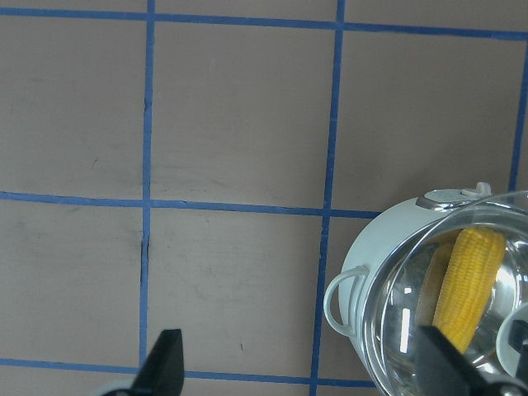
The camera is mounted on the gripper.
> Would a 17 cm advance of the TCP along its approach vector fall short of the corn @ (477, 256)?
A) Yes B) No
A
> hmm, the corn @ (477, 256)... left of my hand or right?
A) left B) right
B
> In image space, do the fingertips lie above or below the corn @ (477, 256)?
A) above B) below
B
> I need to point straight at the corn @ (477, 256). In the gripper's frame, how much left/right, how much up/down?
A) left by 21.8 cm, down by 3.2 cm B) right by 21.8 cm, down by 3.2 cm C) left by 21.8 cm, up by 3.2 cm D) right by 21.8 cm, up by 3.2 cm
B
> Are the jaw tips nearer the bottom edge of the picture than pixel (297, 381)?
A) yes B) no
B
